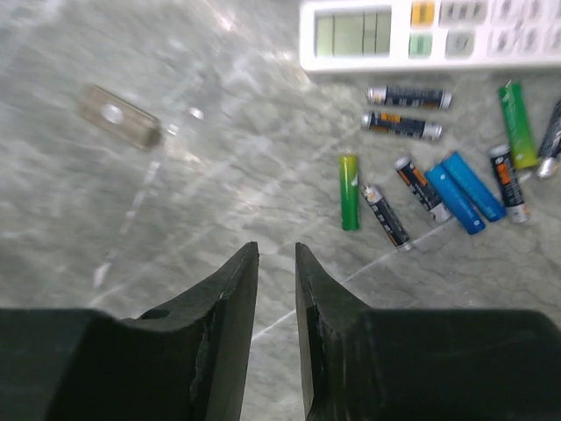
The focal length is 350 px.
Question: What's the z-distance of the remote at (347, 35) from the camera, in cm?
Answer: 17.3 centimeters

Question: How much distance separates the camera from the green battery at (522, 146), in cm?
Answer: 17.4 centimeters

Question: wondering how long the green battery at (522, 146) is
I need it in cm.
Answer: 4.4 centimeters

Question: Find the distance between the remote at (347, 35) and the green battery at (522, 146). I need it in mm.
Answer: 106 millimeters

